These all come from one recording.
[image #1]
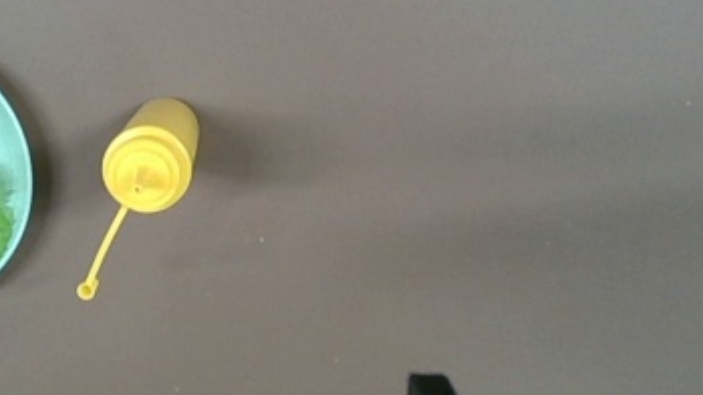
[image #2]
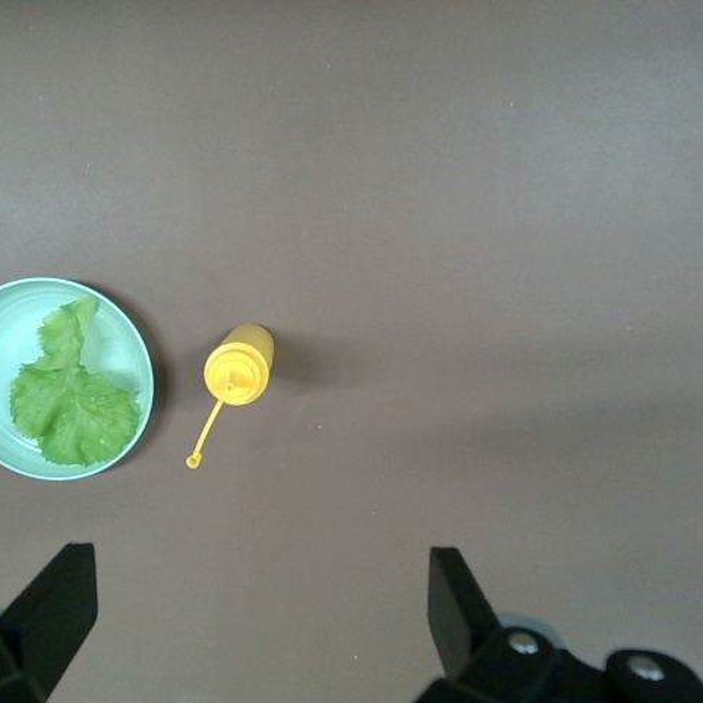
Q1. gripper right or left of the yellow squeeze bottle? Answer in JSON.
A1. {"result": "right"}

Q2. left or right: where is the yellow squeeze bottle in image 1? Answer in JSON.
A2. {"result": "left"}

